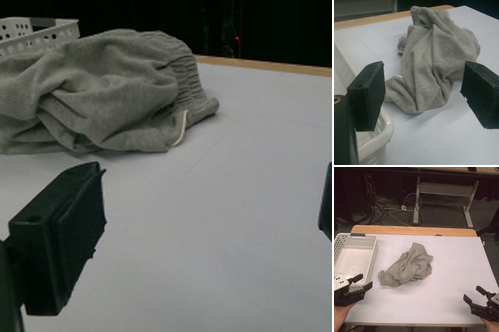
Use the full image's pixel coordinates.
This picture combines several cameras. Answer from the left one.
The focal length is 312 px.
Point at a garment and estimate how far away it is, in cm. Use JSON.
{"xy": [91, 91], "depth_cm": 28.3}
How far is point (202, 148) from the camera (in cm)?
31.4
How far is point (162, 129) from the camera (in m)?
0.327
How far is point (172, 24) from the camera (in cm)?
154.0
